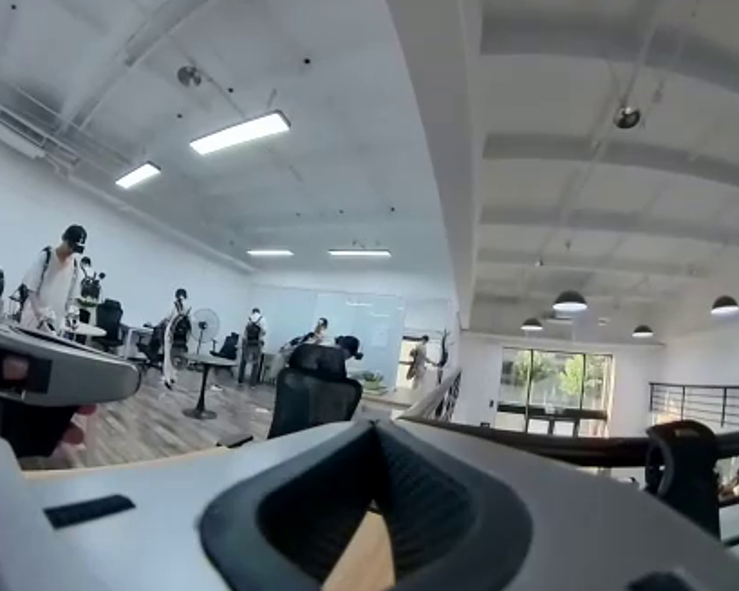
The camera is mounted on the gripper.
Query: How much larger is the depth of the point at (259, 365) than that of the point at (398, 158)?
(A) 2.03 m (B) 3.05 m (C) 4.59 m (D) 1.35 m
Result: A
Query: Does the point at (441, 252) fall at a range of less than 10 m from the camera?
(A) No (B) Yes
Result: B
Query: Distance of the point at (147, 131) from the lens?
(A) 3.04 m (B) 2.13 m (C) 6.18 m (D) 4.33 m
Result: A
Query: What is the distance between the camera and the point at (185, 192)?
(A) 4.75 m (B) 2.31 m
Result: A
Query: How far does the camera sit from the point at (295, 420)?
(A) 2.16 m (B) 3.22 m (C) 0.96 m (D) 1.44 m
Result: D
